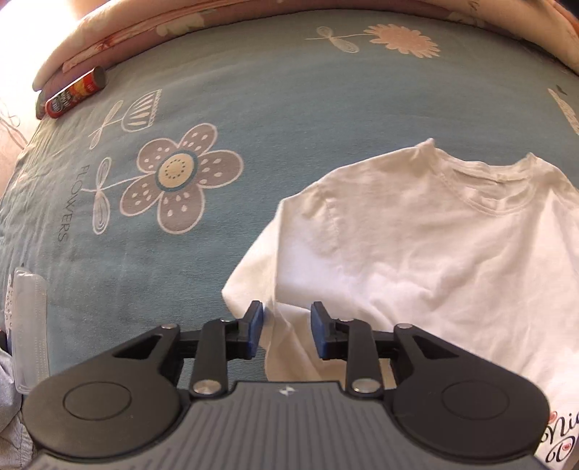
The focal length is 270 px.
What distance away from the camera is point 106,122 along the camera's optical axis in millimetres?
395

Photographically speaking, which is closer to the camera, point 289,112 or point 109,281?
point 109,281

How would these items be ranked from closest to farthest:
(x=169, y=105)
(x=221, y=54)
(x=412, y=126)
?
(x=412, y=126) < (x=169, y=105) < (x=221, y=54)

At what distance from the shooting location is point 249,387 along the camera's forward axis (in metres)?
0.060

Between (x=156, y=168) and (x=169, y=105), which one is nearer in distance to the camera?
(x=156, y=168)

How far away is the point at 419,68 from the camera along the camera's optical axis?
32.9 centimetres

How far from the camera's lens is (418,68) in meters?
0.330

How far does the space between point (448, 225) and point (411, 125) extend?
0.456 feet

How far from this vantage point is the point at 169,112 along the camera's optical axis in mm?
362

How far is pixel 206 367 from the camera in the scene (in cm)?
6.8

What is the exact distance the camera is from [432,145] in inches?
10.27

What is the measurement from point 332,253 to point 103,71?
2.361 ft

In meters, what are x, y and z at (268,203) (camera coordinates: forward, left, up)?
(0.277, 0.019, 0.042)

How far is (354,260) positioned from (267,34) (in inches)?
19.20

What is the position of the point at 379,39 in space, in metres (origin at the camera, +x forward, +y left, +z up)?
(0.371, -0.172, 0.381)

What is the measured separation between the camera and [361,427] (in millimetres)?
47

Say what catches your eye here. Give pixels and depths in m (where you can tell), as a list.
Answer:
- red snack can (74, 94)
- blue flowered bedsheet (253, 108): 0.333 m
- clear plastic case (26, 325)
- white T-shirt (415, 253): 0.234 m
- pink folded bedding (216, 18): 0.462 m

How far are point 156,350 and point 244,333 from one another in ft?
0.115
